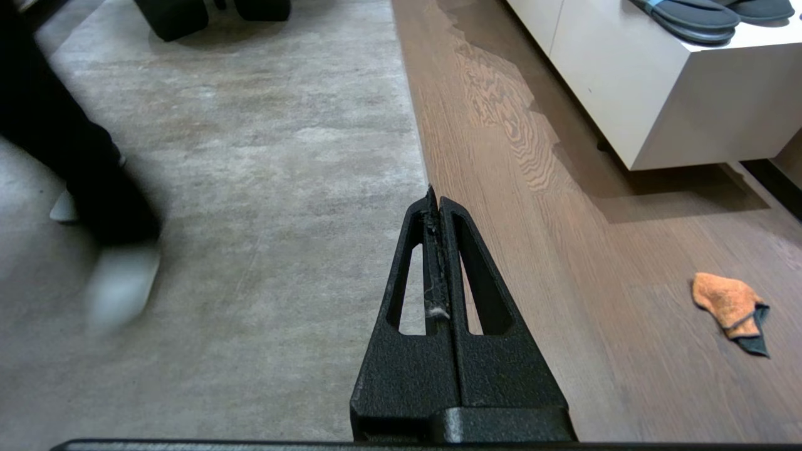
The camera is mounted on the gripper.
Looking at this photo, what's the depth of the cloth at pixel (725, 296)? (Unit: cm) 82.7 cm
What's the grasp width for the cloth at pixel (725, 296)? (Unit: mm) 96 mm
